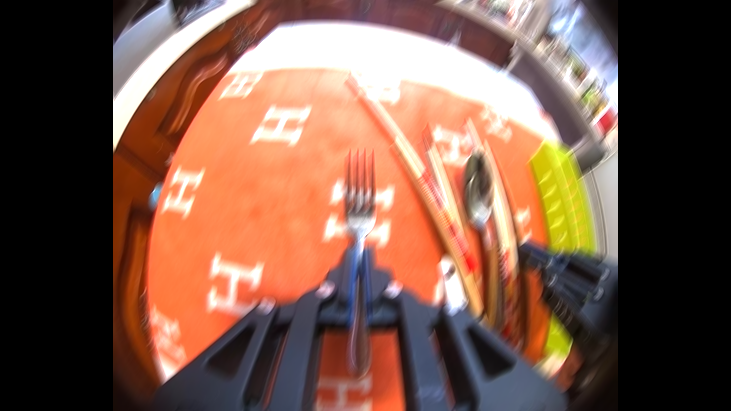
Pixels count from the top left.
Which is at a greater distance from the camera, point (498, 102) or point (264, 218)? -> point (498, 102)
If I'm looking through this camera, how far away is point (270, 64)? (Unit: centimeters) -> 20.2
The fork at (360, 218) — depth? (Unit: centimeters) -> 13.9
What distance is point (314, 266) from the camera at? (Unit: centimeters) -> 12.7
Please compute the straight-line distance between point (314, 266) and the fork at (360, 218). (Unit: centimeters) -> 4.7
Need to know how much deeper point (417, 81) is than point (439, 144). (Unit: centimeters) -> 3.6
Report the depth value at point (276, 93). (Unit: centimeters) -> 18.1
